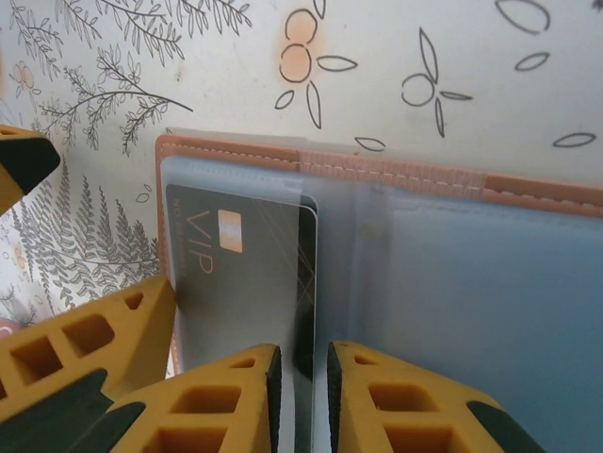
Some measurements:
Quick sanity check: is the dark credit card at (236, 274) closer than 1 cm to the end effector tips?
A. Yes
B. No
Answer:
B
